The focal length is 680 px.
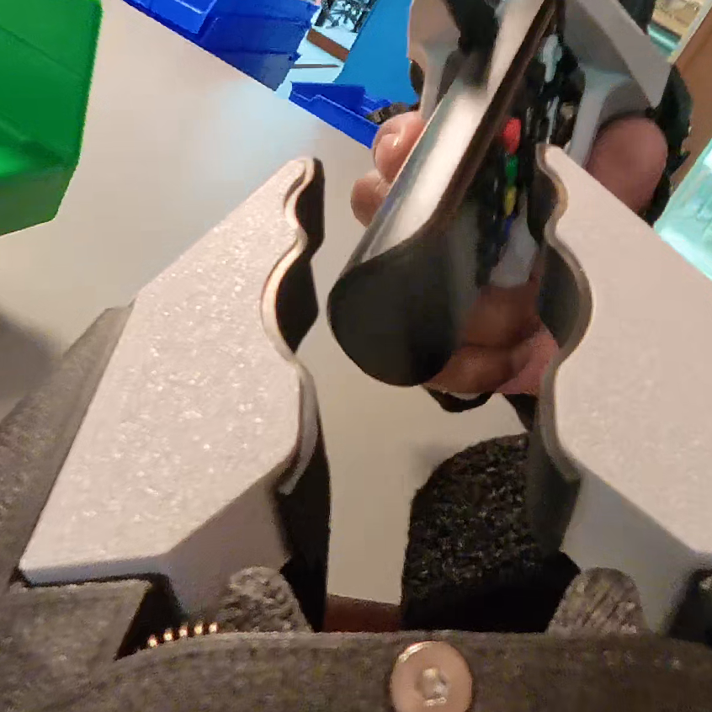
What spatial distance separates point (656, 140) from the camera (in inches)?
7.02

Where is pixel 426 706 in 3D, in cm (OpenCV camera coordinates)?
(0.6, 2.6, 5.8)

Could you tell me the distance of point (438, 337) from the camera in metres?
0.128

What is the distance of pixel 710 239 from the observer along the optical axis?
4.578 meters

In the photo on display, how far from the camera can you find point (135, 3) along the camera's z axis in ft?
2.284

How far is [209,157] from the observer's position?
424mm

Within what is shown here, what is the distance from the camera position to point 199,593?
0.239ft

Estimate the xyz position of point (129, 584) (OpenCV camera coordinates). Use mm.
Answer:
(-20, 19, 69)

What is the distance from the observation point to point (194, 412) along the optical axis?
3.24 inches

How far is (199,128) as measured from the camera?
0.461 meters

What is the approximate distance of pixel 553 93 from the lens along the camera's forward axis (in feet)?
0.510
